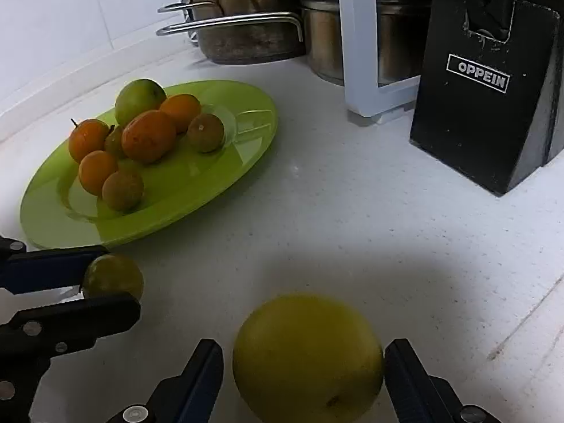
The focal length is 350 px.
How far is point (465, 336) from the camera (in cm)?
14.1
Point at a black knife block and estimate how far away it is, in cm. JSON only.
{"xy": [497, 106], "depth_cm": 16.5}
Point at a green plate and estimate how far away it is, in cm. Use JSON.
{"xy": [61, 214], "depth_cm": 21.4}
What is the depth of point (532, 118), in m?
0.152
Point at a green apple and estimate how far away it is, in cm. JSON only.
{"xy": [306, 364], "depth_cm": 9.5}
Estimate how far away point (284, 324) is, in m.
0.103
